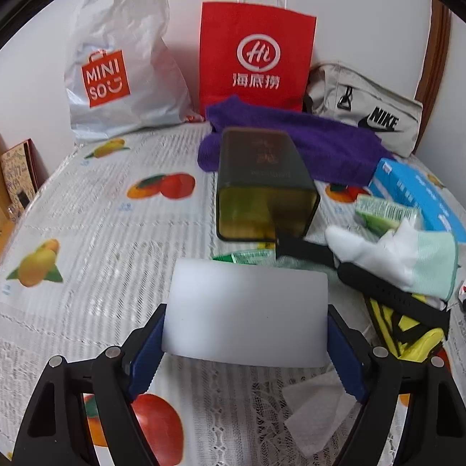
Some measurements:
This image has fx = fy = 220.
Measure the straight-line distance from the purple towel at [304, 143] to the fruit-print tablecloth at [81, 229]. (Unit: inches) Answer in JSON.
Answer:
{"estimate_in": 13.2}
Is the dark tin box at [264, 190]'s width bigger than 4.6 inches? Answer in JSON.
Answer:
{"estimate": false}
So how far is the white foam block at [250, 290] from the black strap at [386, 290] in inches? Answer in JSON.
Answer:
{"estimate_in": 4.7}
farther from camera: the black strap at [386, 290] or the purple towel at [304, 143]? Answer in JSON.
Answer:
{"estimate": "purple towel"}
